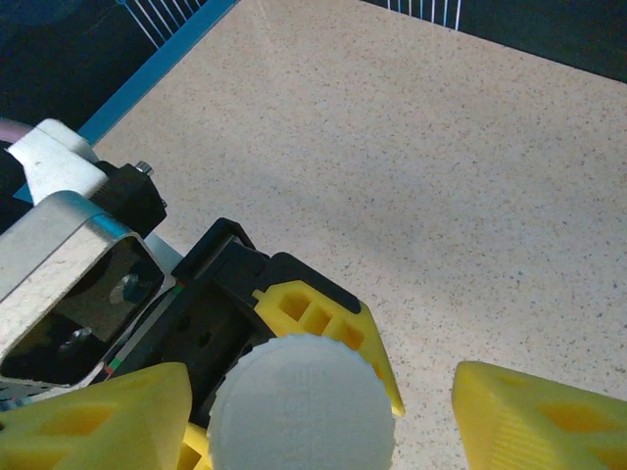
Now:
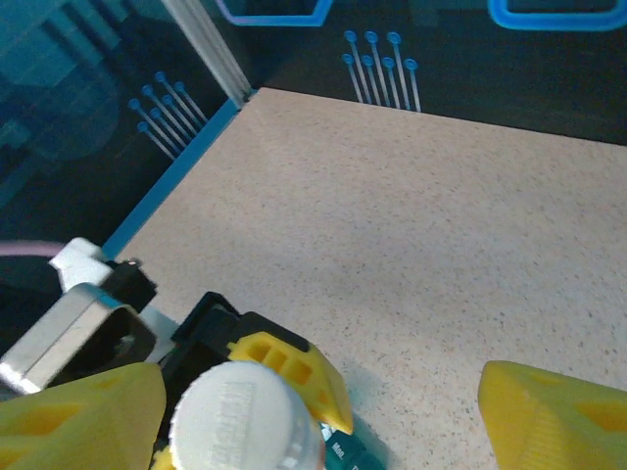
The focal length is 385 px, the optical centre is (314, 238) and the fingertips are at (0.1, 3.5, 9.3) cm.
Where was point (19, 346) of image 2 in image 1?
out of view
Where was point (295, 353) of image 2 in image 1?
[342, 314]
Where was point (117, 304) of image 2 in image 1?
[121, 231]
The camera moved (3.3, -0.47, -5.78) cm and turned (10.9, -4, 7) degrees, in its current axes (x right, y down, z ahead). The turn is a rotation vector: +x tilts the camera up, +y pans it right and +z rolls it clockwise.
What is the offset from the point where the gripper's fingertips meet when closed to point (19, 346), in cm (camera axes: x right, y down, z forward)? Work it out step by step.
In image 1: out of view, so can't triangulate
Depth ≈ 13.4 cm
Right of the camera = (x − centre x) × depth / focal length = (19 − 314) × 13.4 / 385 = -10.3 cm
Down from the camera = (y − centre y) × depth / focal length = (346 − 238) × 13.4 / 385 = 3.8 cm
From the fingertips = (right, down, depth) − fingertips = (-10.3, 3.8, 13.4) − (0.1, 3.5, 9.3) = (-10.4, 0.3, 4.1) cm
Between the fingers? no
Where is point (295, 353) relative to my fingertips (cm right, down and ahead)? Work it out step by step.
In image 1: (342, 314)
Lens distortion: small
With the camera's turn undone = (342, 314) rotated by (-10.9, 4, -7) degrees = (386, 389)
Shift in x = 386 − 295 = 91 px
Pixels from centre = 386 − 314 = 72 px
Depth = (focal length × move right − pixels from centre × move ahead) / shift = (385 × 3.3 − 72 × (-5.78)) / 91 = (1270.5 − (-416.16)) / 91 = 1686.66 / 91 = 18.5 cm
Right of the camera = (x − centre x) × depth / focal length = (295 − 314) × 18.5 / 385 = -0.9 cm
Down from the camera = (y − centre y) × depth / focal length = (353 − 238) × 18.5 / 385 = 5.5 cm
From the fingertips = (right, down, depth) − fingertips = (-0.9, 5.5, 18.5) − (0.1, 3.5, 9.3) = (-1.0, 2.0, 9.2) cm
Between the fingers? no
